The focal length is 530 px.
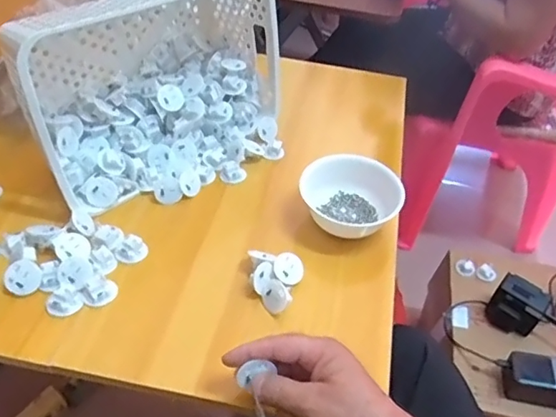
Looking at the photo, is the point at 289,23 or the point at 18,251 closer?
the point at 18,251

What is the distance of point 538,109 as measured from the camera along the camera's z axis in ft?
3.414

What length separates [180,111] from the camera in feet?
2.132

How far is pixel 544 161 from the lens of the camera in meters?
1.081

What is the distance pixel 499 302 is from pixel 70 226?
0.633 metres

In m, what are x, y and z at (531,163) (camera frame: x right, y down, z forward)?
(0.530, -0.094, 1.079)

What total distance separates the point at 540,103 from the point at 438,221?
42.5 centimetres

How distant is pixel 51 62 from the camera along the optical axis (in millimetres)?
605

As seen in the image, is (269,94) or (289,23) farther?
(289,23)

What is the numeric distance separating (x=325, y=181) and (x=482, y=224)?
942 mm

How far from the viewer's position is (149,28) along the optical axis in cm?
65.6

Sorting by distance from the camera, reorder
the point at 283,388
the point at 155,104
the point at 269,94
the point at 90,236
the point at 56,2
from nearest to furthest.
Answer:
the point at 283,388, the point at 90,236, the point at 155,104, the point at 269,94, the point at 56,2

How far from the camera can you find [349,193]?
2.078 feet

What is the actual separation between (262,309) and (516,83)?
655mm

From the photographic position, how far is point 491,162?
1.473m

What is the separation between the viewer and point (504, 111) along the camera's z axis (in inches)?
39.37

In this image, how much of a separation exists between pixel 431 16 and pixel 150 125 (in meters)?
0.676

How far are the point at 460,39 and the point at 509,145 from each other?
23.4 centimetres

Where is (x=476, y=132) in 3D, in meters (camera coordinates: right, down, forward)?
(0.385, -0.148, 1.006)

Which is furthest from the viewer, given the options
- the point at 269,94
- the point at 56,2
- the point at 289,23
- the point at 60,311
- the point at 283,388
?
the point at 289,23

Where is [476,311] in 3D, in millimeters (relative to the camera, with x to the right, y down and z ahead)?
(326, 169, 854)

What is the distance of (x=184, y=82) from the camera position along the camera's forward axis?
2.208 feet
